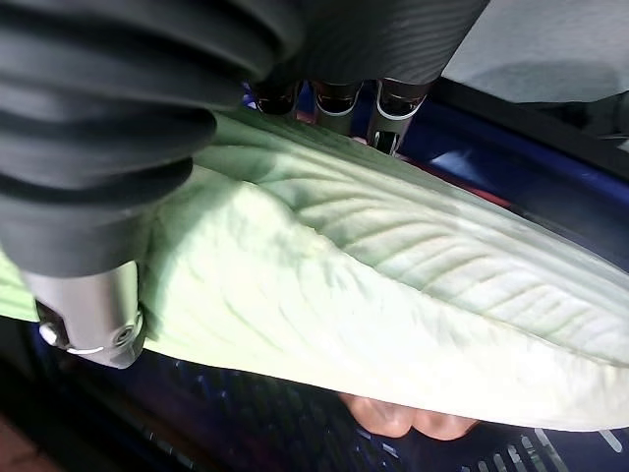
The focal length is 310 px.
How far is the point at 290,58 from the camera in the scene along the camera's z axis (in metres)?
0.071

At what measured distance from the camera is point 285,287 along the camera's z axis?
0.083m

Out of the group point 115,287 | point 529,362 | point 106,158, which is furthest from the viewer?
point 529,362

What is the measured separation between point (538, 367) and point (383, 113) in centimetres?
10.0

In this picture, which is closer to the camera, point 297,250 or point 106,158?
point 106,158

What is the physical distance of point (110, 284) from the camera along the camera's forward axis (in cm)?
6.9

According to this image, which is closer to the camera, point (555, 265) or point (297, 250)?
point (297, 250)

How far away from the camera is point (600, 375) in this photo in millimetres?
100

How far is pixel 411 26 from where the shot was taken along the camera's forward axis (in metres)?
0.071

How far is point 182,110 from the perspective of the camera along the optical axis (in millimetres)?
54

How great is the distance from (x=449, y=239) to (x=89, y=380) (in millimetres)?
291

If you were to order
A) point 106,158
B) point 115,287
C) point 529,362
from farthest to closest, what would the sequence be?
1. point 529,362
2. point 115,287
3. point 106,158

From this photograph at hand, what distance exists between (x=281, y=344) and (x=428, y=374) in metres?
0.046

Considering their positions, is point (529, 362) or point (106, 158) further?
point (529, 362)

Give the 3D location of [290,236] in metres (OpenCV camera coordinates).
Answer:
(-0.002, -0.004, 0.081)

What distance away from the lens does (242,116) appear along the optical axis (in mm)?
93

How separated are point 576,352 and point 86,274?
138 millimetres

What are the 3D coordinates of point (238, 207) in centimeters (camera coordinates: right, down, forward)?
(-1.6, -1.1, 8.1)

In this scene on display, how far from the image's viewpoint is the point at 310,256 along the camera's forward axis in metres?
0.081

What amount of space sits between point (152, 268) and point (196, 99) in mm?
50

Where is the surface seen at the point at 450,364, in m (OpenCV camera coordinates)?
(0.045, 0.034, 0.093)

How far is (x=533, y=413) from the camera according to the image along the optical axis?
10.2 cm
